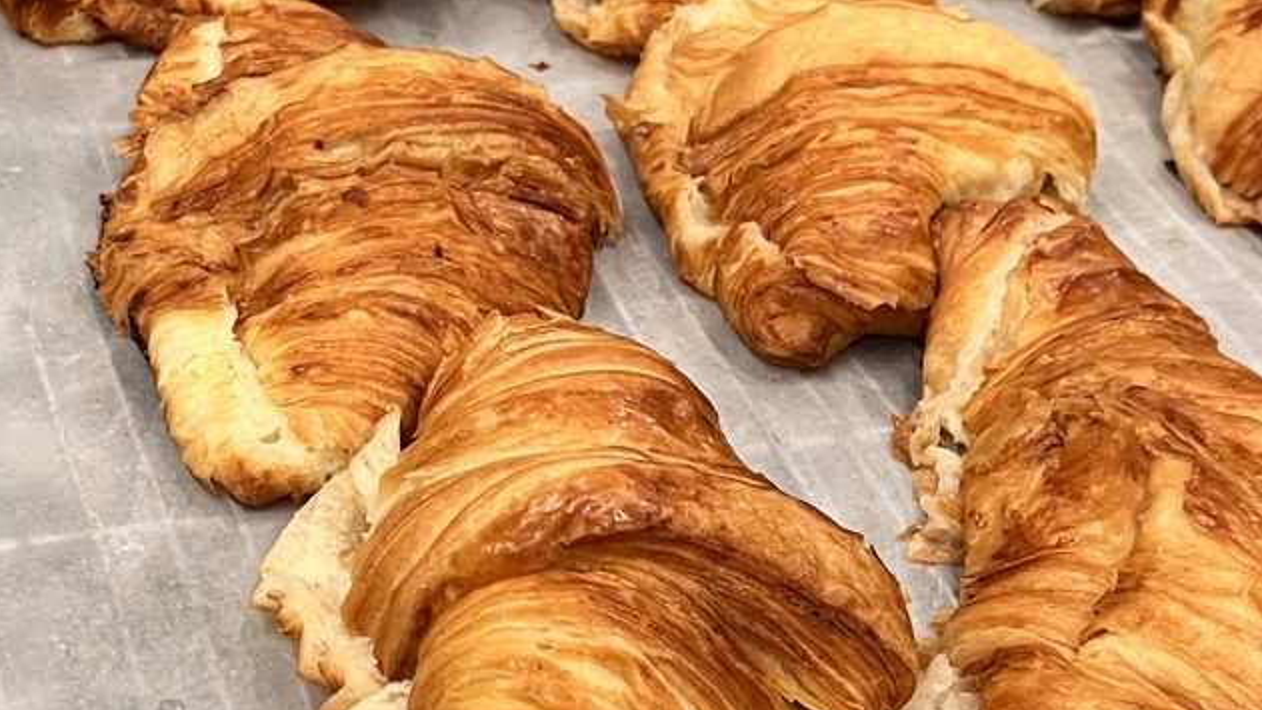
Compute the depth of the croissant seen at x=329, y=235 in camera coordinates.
69.8 cm
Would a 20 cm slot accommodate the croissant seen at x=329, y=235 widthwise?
yes
